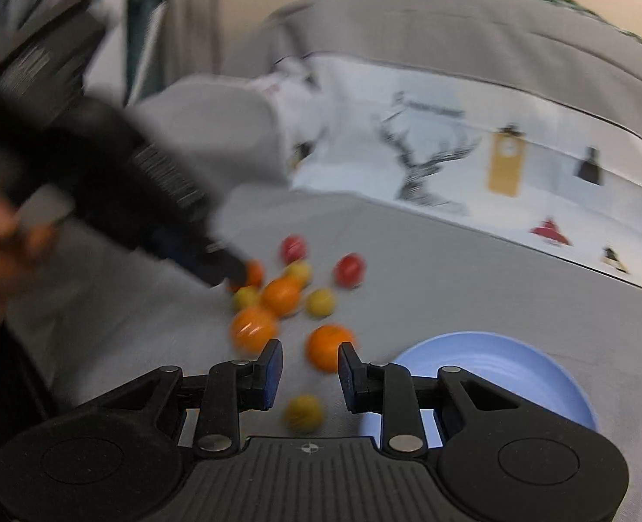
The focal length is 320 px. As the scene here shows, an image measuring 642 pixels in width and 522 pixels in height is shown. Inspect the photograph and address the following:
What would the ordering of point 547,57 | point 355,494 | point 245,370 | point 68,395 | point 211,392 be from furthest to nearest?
point 547,57 → point 68,395 → point 245,370 → point 211,392 → point 355,494

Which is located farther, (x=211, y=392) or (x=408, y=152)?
(x=408, y=152)

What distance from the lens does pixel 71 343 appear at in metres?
0.24

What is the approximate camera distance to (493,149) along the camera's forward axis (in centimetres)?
48.6

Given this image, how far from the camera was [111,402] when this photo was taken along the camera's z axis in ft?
0.21

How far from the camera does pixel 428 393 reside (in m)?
0.09

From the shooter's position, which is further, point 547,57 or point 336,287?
point 547,57

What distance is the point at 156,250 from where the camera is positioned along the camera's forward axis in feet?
0.62

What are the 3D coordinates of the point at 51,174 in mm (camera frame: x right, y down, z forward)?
(-117, -39, 102)

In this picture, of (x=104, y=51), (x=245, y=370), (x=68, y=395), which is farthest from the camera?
(x=104, y=51)

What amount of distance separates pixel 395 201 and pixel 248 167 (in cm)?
23.0

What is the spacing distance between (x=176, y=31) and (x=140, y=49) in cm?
10.5

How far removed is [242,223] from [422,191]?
30.3cm

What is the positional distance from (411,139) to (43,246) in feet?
1.82

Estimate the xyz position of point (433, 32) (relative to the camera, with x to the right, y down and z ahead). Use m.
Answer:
(0.209, -0.421, 0.464)

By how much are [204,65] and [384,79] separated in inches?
23.99

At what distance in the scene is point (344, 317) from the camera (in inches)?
11.61

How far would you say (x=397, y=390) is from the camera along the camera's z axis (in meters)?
0.08

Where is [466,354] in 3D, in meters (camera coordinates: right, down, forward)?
(0.121, 0.076, 0.242)

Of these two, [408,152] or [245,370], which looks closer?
[245,370]

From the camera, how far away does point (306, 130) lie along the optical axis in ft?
1.74

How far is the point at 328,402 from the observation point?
0.22 m

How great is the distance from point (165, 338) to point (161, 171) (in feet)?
0.64
